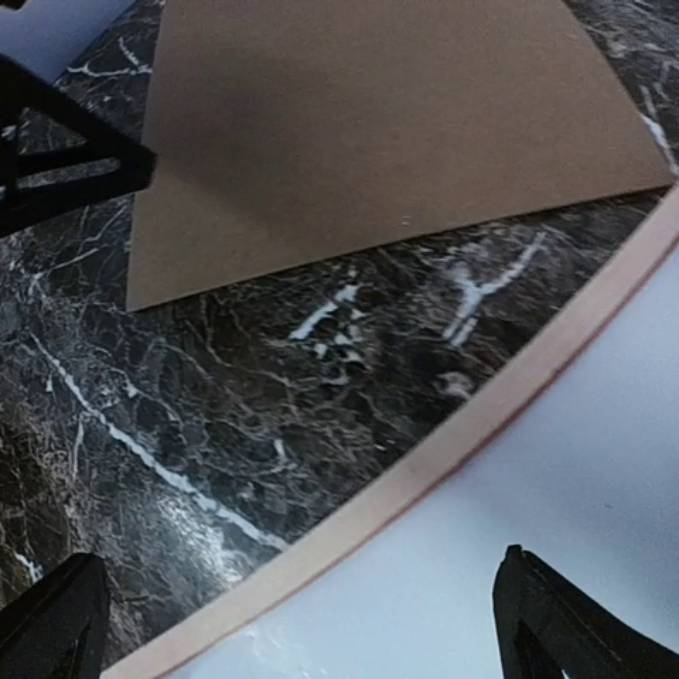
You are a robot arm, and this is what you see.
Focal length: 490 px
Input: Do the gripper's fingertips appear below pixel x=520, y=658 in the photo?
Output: No.
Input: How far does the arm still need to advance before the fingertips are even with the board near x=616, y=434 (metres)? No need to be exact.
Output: Around 0.07 m to go.
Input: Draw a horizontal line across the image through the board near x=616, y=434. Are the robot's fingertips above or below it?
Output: In the image, the robot's fingertips are below the board near x=616, y=434.
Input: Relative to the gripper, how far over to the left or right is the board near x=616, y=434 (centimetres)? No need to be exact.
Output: Should be 13 cm to the right.
